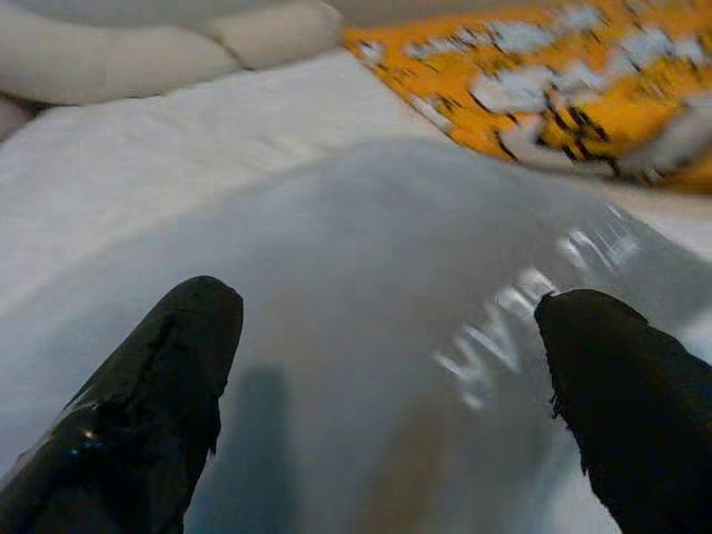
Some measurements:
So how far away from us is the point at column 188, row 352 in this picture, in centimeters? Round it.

7 cm

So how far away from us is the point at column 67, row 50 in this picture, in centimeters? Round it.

86 cm

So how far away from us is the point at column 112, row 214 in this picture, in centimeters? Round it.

52 cm

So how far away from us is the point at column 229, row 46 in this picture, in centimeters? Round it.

91 cm

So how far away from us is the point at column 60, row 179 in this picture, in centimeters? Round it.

61 cm

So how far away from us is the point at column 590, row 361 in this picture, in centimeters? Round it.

8 cm

